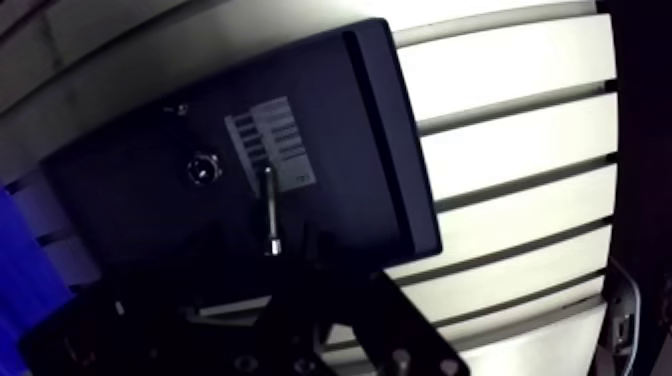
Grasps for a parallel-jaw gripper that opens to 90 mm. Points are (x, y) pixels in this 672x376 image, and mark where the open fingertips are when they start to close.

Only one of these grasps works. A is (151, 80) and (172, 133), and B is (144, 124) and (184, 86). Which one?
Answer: A

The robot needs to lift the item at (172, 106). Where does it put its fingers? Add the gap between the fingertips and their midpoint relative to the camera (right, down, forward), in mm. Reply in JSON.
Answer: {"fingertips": [[152, 77], [174, 133]], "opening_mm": 33, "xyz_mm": [-90, -49, 186]}

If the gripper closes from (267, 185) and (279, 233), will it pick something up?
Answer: No

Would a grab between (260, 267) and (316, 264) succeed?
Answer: No

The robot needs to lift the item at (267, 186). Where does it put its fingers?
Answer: [[247, 209], [300, 210]]

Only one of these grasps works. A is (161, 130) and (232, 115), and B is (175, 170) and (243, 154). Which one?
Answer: B

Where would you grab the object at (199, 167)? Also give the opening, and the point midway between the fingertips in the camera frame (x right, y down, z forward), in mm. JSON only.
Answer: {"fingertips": [[182, 140], [237, 189]], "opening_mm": 41, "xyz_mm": [-67, -18, 202]}

